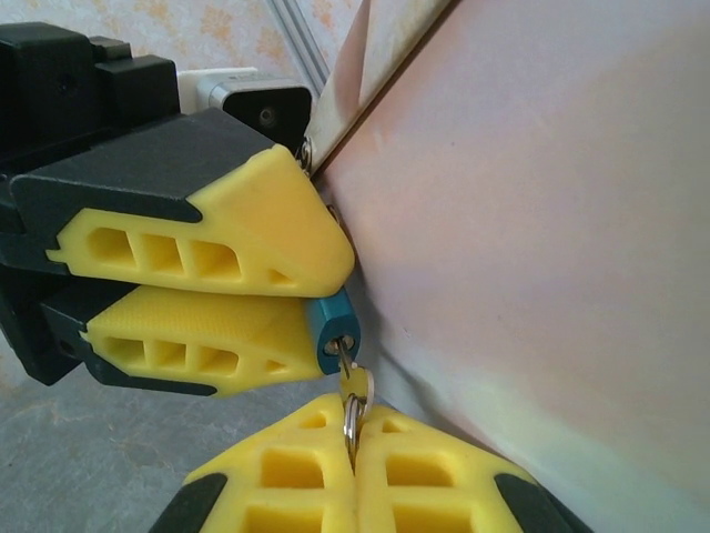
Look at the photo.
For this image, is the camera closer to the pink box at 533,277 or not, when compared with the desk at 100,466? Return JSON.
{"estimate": true}

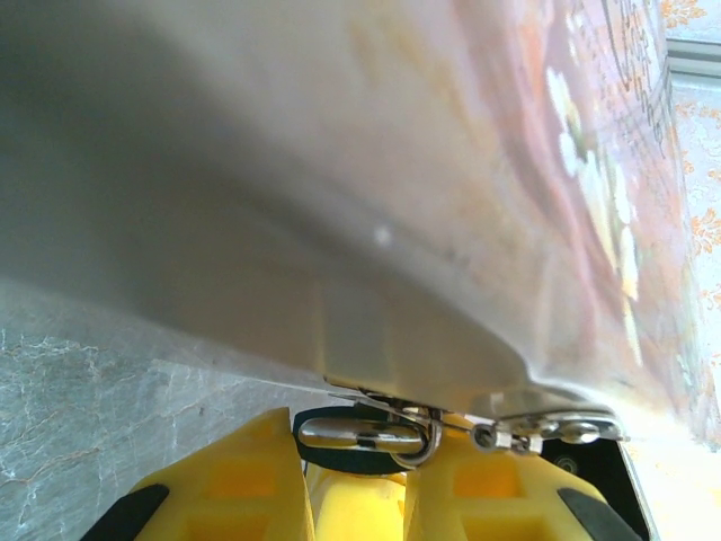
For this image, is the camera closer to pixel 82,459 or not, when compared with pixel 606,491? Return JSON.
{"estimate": false}

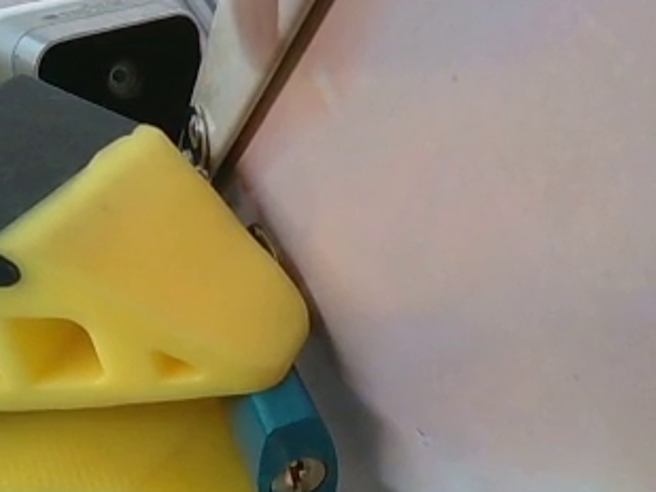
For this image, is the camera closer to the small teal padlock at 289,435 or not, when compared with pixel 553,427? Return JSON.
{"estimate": false}

